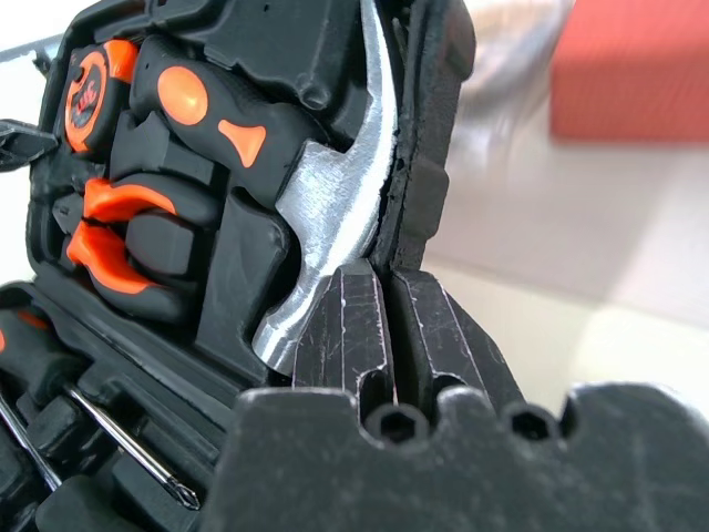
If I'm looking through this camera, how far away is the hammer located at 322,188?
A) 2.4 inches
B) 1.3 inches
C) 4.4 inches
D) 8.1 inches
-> C)
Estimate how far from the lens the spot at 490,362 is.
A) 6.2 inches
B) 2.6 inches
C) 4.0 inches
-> B)
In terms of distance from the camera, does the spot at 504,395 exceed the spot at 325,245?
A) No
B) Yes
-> A)
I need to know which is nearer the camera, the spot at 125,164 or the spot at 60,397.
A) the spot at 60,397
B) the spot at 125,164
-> A)
